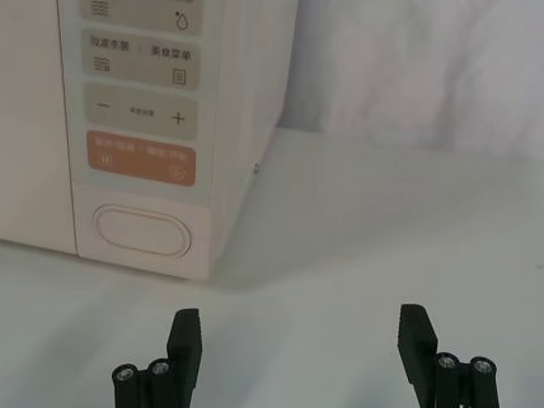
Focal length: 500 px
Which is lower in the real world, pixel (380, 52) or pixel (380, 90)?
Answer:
Pixel (380, 90).
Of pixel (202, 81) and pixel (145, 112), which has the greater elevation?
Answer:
Pixel (202, 81).
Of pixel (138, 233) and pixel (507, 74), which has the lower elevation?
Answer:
Pixel (138, 233).
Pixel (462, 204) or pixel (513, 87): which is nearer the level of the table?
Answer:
Pixel (462, 204).
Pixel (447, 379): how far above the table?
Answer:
113 mm.
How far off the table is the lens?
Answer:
217 mm.
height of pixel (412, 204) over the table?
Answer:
0 mm.
